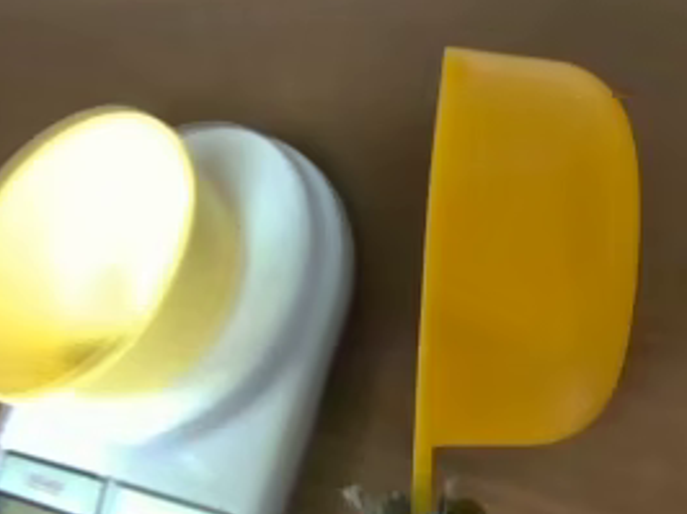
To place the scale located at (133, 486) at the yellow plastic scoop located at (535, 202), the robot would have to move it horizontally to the right in the image.
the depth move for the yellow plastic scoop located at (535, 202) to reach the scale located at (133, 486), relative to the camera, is farther
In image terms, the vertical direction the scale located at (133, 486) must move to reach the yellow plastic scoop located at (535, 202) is up.
